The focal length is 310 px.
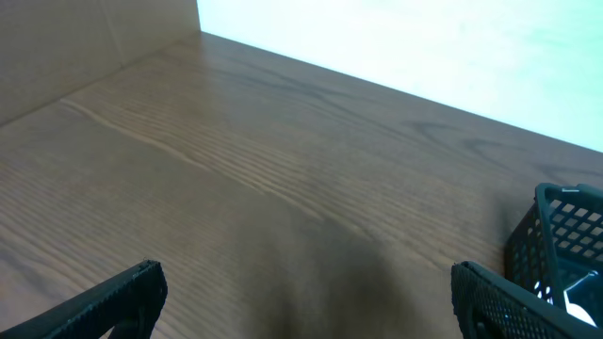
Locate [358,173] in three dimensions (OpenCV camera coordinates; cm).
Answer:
(7.4, 0.5, 41.8)

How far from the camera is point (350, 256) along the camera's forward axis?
1.074 feet

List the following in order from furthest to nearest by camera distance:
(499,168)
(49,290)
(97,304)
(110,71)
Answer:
(110,71) → (499,168) → (49,290) → (97,304)

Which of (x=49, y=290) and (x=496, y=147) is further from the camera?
(x=496, y=147)

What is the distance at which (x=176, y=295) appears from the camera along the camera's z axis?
0.283m

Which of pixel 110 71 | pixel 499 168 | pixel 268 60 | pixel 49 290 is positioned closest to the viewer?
pixel 49 290

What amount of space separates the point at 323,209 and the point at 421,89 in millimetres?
341

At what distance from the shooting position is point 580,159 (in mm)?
483

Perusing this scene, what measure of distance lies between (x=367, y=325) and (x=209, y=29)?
68.2cm

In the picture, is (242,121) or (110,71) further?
(110,71)

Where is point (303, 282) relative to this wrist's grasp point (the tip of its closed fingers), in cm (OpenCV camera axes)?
(0.1, 7.7, 20.8)

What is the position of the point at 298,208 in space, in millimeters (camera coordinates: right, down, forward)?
(-7, 46, 368)

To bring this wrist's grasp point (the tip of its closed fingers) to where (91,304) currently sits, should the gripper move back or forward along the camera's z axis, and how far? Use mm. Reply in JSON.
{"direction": "back", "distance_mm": 28}

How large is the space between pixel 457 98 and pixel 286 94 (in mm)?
306

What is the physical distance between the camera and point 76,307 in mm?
65

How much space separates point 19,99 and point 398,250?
556 mm

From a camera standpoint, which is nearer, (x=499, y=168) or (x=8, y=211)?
(x=8, y=211)

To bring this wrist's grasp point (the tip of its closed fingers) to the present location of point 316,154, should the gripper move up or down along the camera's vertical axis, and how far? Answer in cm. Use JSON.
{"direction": "up", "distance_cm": 5.6}

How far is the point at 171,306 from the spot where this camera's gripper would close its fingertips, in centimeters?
23.5

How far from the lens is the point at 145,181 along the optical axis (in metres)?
0.376

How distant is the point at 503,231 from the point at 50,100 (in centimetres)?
67.3

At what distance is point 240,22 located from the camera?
0.650 meters

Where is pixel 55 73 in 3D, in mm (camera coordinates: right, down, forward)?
(-383, -148, 466)

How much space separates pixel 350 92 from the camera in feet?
1.859

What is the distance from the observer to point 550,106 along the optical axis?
49.2cm

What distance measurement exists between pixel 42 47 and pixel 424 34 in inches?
23.08

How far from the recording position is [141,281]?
87mm
